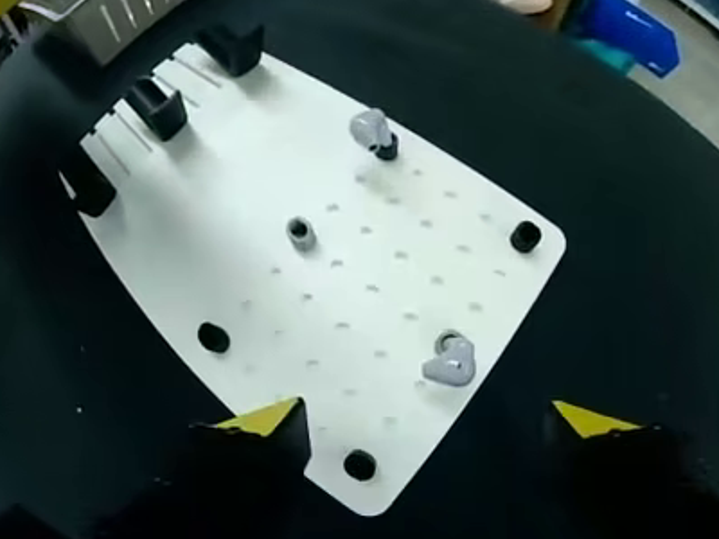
Question: Please report the distance between the lens and the spot at pixel (403, 40). Answer in cm. Digits only.
Answer: 22.8

Question: Can you measure the spot at pixel (347, 256) to the spot at pixel (279, 358), in cm? Digits only.
Answer: 5.4

Question: How far into the scene is the spot at pixel (220, 99), counting from the camera, in cm? Digits only.
Answer: 21.1

